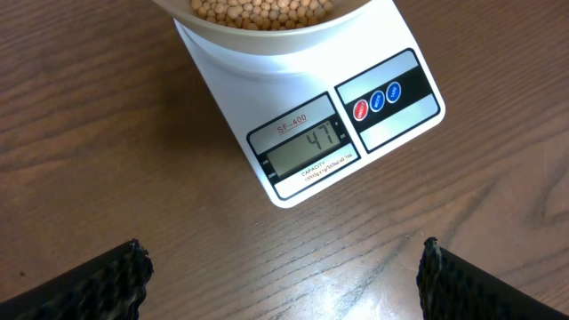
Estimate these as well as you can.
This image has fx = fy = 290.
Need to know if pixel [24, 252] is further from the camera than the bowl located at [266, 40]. Yes.
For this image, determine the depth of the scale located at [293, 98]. Approximately 0.212 meters.
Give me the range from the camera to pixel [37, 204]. Approximately 0.209 meters.
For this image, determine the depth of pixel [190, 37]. Approximately 0.209 meters.
